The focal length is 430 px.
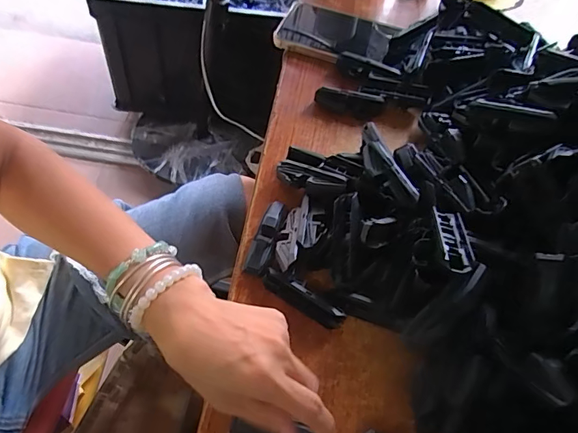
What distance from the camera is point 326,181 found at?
1.269 feet

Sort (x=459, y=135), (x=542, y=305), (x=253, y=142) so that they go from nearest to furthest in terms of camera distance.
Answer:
1. (x=542, y=305)
2. (x=459, y=135)
3. (x=253, y=142)

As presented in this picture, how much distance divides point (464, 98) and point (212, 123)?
31.91 inches

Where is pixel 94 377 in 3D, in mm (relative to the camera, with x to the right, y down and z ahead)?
(-273, 226, 580)

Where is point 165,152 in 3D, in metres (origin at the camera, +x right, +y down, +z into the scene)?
(-0.320, -0.164, 1.108)

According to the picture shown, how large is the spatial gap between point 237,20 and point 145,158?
1.331 feet

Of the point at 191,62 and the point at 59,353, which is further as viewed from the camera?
the point at 191,62

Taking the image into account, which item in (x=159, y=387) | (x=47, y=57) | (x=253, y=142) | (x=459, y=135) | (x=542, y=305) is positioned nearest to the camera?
(x=542, y=305)

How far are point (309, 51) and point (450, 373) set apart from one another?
384mm

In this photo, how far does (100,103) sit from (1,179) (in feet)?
3.396

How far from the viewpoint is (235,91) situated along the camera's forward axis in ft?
3.516

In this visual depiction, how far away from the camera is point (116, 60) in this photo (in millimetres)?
1071

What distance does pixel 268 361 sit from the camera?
25.8 cm

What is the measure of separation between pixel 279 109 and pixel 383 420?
31.6 centimetres

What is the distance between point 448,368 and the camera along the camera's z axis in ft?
0.968

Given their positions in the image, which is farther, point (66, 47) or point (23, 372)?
point (66, 47)

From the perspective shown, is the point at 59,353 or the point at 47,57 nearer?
the point at 59,353

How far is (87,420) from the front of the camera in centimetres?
50.0

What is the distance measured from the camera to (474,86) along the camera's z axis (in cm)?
45.3

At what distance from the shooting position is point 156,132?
1138 millimetres

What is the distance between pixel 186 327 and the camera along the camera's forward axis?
27.5cm

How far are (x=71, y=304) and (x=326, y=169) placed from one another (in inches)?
11.58

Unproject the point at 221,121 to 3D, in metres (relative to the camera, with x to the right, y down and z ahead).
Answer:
(-0.180, -0.247, 1.144)
